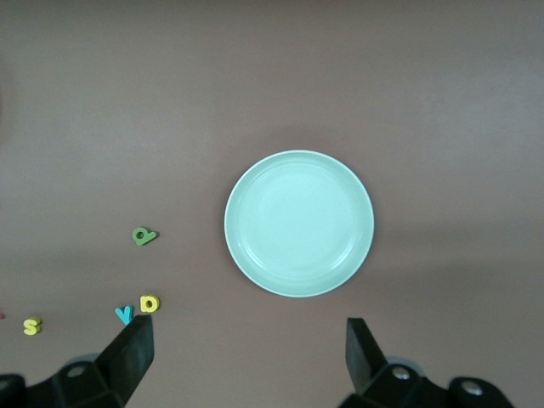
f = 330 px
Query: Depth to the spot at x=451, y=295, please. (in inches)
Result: ~18.1 in.
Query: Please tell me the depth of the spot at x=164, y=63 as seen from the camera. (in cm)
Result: ~44.8 cm.
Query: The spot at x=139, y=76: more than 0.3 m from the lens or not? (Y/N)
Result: Y.
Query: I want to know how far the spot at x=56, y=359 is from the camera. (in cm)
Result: ~50.2 cm.
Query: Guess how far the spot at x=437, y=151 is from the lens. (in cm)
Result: ~44.1 cm.
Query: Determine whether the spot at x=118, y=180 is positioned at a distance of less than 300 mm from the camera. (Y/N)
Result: N.
